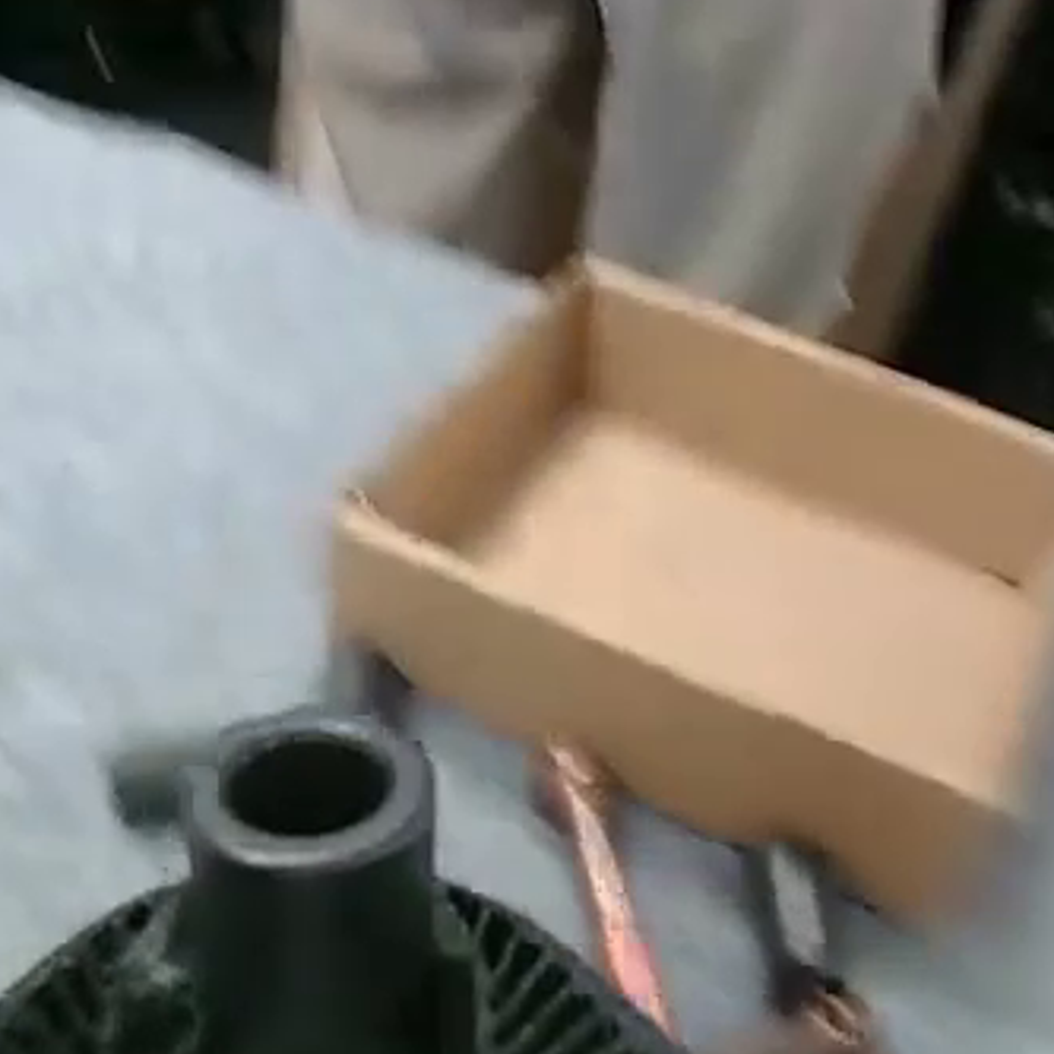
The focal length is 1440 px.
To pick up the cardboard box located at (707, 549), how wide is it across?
15.8 cm
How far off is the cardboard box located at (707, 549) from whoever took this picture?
Roughly 38.9 cm from the viewpoint.
